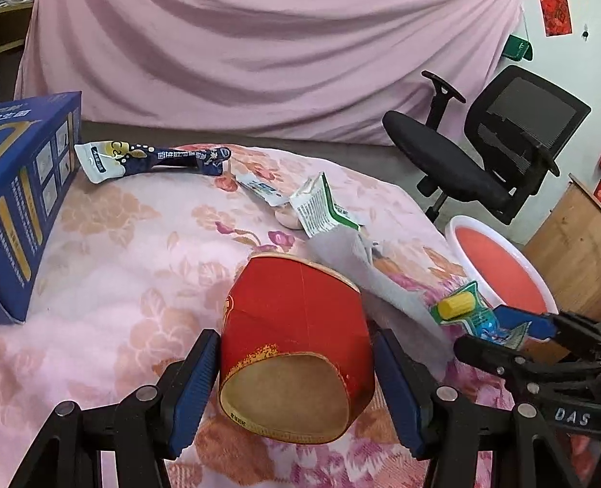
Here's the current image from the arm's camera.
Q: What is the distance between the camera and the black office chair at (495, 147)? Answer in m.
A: 0.925 metres
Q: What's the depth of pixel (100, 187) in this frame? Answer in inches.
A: 8.0 inches
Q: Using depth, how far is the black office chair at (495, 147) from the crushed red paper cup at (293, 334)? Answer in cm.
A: 119.7 centimetres
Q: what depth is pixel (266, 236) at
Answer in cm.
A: 22.8 centimetres
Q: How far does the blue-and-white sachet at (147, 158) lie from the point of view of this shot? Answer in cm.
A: 23.1 centimetres
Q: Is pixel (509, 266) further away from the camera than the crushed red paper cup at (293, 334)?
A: yes
